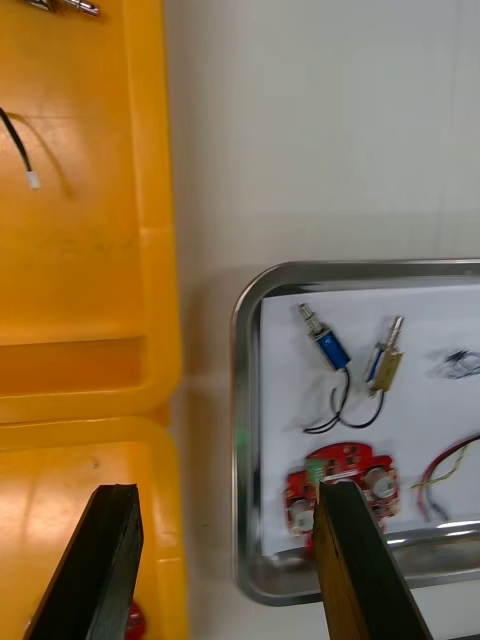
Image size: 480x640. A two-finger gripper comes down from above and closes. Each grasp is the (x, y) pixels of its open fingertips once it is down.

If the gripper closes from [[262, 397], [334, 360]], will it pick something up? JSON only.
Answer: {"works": false, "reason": "finger_hits_object"}

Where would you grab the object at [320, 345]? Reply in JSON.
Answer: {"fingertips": [[296, 346], [344, 320]]}

